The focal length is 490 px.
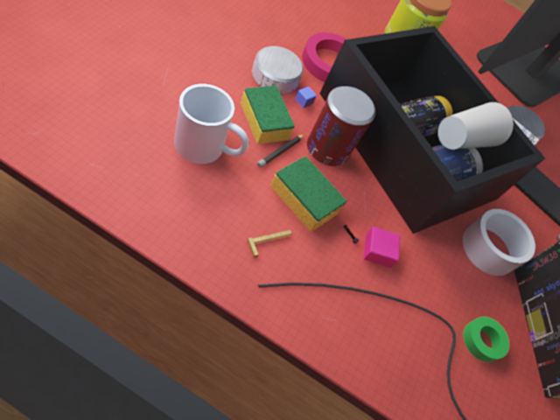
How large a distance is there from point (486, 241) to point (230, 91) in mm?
467

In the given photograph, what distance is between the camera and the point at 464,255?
77.1 cm

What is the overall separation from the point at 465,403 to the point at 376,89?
1.497 ft

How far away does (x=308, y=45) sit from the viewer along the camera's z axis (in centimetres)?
89.7

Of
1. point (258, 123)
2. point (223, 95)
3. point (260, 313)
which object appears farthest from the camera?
point (258, 123)

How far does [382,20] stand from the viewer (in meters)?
1.043

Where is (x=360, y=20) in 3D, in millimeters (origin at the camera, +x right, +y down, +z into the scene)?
(166, -392, 1021)

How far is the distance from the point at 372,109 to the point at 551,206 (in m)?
0.401

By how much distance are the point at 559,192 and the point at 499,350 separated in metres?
0.378

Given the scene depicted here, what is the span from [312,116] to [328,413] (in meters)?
0.940

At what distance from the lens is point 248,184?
0.730 metres

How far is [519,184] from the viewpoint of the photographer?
2.883 ft

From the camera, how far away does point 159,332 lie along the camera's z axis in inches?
55.22

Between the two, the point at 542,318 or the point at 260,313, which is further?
the point at 542,318

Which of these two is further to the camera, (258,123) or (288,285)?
(258,123)

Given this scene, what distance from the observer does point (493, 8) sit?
1.196 meters

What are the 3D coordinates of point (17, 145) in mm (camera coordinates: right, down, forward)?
(-352, -86, 662)

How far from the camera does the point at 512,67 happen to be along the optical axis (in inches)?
41.90

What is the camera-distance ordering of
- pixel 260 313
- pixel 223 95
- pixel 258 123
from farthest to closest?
pixel 258 123, pixel 223 95, pixel 260 313

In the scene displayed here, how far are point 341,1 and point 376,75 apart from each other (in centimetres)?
37.3

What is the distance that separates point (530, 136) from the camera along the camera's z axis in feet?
2.786

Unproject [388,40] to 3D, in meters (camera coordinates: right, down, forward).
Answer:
(0.179, -0.279, 0.812)
